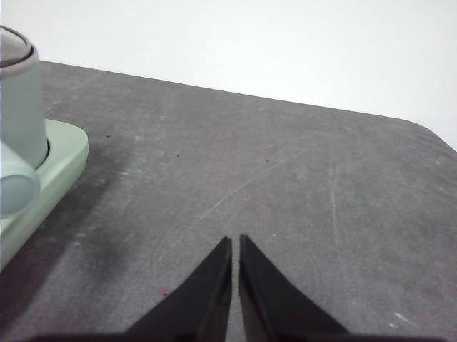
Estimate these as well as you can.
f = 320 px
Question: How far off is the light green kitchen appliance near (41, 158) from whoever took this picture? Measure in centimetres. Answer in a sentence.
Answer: From the viewpoint of this photo, the light green kitchen appliance near (41, 158) is 27.1 cm away.

